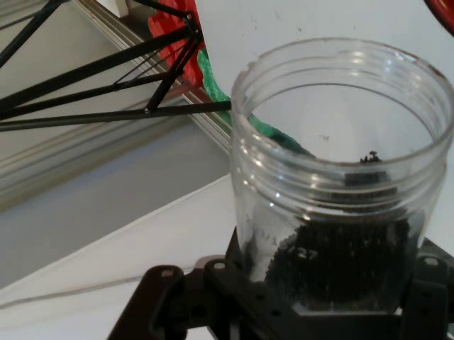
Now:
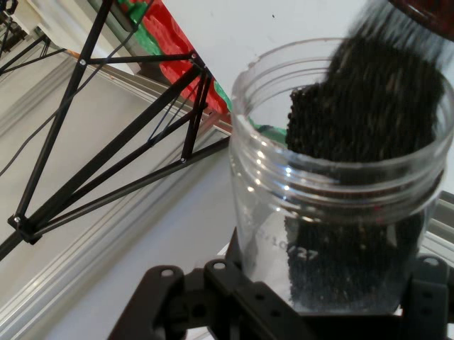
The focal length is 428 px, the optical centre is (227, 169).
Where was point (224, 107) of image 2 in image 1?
[199, 80]
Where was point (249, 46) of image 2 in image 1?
[254, 18]
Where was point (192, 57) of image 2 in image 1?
[187, 17]
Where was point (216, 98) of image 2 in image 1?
[195, 68]
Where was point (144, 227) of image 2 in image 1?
[80, 168]
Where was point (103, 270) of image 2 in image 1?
[23, 197]
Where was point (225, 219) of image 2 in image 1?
[165, 184]
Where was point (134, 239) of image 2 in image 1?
[66, 176]
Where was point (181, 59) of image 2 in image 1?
[175, 15]
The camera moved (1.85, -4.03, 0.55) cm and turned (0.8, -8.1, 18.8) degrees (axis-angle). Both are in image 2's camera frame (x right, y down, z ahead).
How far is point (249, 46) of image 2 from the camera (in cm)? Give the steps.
In image 1: (254, 18)
Lens distortion: small
Corrected for the turn = (254, 18) rotated by (-0.8, 8.1, -18.8) degrees = (264, 13)
Shift in y = 13 − 46 = -33 px
Pixels from centre = 13 − 169 = -156 px
Depth = (focal length × move down − pixels from centre × move ahead) ÷ shift = (428 × (-4.03) − (-156) × 0.55) ÷ (-33) = (-1724.84 − (-85.8)) ÷ (-33) = -1639.04 ÷ (-33) = 49.7 cm
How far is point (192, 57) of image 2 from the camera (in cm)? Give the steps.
In image 1: (187, 17)
Lens distortion: small
Corrected for the turn = (187, 17) rotated by (-0.8, 8.1, -18.8) degrees = (201, 36)
Shift in y = 36 − 57 = -21 px
Pixels from centre = 36 − 169 = -133 px
Depth = (focal length × move down − pixels from centre × move ahead) ÷ shift = (428 × (-4.03) − (-133) × 0.55) ÷ (-21) = (-1724.84 − (-73.15)) ÷ (-21) = -1651.69 ÷ (-21) = 78.7 cm
